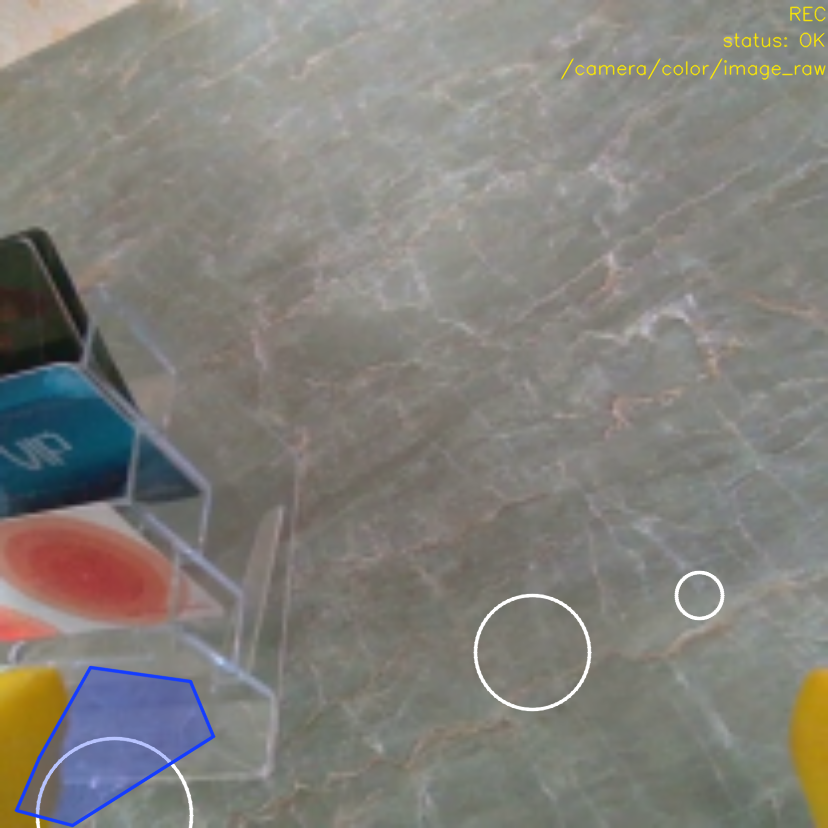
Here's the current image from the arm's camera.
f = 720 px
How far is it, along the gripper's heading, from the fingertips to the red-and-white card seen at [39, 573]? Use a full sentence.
Projected onto the approach axis, the distance from the fingertips to the red-and-white card seen at [39, 573] comes to 91 millimeters.
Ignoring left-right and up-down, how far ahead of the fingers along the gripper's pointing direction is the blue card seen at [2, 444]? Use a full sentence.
Along where the gripper points, the separation between its tips and the blue card seen at [2, 444] is 97 millimeters.
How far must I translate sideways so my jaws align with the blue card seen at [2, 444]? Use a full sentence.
The arm's lateral step to align the jaws with the blue card seen at [2, 444] is 111 millimeters to the left.
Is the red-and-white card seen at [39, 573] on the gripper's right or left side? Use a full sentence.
Relative to the gripper, the red-and-white card seen at [39, 573] is on the left.
